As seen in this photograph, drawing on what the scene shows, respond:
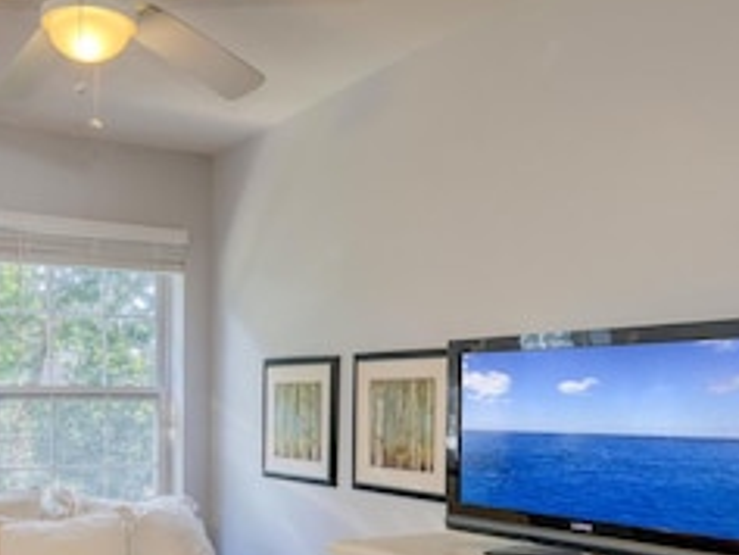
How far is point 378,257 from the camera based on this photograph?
3290 millimetres

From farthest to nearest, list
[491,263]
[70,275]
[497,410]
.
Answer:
[70,275] → [491,263] → [497,410]

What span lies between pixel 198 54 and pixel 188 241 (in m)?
1.91

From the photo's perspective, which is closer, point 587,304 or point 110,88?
point 587,304

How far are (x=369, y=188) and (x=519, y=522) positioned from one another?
1455 millimetres

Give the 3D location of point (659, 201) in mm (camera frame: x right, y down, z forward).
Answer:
(681, -163, 2502)

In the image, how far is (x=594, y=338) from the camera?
225cm

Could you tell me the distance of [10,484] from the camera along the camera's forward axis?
134 inches

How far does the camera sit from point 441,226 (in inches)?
121

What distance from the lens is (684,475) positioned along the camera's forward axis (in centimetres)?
206

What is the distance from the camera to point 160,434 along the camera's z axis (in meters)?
3.91

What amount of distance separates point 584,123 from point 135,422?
223 centimetres

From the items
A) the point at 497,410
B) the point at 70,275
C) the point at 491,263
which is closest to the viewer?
the point at 497,410

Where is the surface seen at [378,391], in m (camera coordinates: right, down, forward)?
(0.02, 0.41, 3.18)

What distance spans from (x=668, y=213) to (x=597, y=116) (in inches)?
14.2

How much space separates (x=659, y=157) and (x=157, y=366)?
2303 millimetres

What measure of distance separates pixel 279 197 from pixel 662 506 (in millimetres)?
2161

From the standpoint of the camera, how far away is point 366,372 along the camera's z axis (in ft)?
10.6

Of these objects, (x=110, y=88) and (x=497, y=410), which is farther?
(x=110, y=88)

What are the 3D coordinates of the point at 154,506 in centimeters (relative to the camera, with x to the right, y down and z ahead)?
(-85, 91, 333)

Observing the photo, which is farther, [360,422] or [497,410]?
[360,422]

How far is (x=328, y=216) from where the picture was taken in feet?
11.6

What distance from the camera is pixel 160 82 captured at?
320 cm
